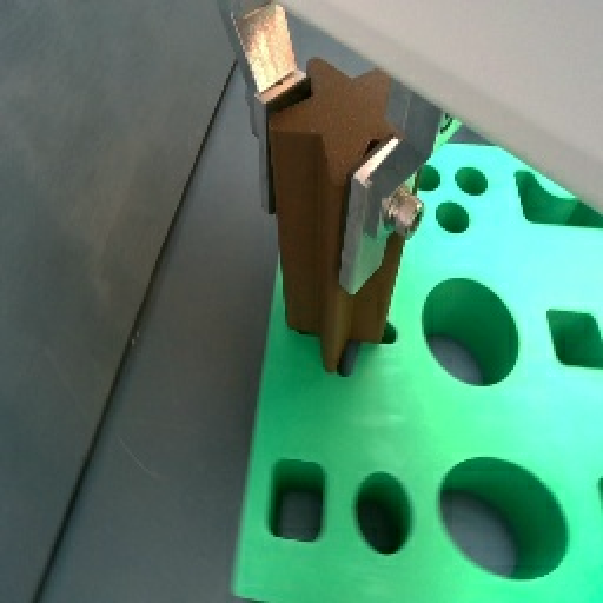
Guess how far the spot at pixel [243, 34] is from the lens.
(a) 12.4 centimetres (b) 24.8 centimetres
a
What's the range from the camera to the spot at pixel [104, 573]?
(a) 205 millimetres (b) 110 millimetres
a
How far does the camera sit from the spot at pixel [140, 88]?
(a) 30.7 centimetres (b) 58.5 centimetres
a
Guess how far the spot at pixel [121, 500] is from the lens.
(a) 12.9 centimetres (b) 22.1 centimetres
b
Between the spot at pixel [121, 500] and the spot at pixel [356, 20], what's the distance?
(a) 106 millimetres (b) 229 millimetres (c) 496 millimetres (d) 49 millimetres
b
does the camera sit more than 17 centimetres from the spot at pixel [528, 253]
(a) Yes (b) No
a
